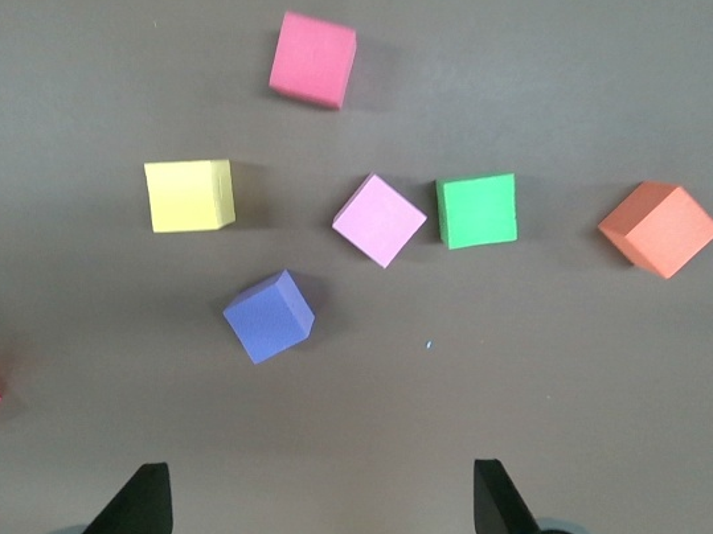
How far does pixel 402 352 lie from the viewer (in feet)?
1.793

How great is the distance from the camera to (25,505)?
0.597 meters

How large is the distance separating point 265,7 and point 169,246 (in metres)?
0.249

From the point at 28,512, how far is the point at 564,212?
0.701 metres

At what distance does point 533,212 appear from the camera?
0.511 m

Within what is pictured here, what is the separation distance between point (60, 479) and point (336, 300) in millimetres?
394

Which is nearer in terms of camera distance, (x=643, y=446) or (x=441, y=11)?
(x=441, y=11)

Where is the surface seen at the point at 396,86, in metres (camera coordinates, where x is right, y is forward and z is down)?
(0.038, 0.490, -0.171)

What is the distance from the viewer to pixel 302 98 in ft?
1.624

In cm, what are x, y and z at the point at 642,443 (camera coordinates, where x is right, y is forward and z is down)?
(32.0, 56.1, 19.8)

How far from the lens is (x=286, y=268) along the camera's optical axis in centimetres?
53.1

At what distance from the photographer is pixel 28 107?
50.1 centimetres

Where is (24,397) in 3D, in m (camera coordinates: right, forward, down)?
(-0.372, 0.564, 0.146)

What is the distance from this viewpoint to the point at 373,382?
1.820 ft

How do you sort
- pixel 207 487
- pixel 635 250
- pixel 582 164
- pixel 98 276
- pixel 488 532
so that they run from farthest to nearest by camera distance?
pixel 207 487, pixel 98 276, pixel 582 164, pixel 635 250, pixel 488 532

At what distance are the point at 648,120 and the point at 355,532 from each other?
0.545 metres

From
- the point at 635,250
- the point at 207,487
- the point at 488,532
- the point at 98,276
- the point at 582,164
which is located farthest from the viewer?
the point at 207,487

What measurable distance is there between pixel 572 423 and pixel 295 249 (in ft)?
1.175

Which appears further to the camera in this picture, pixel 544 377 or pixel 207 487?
pixel 207 487

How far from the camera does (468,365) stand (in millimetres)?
547

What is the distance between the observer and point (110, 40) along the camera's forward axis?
48.6 centimetres

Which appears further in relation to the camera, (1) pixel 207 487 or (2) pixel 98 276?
(1) pixel 207 487

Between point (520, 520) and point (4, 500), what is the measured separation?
701mm
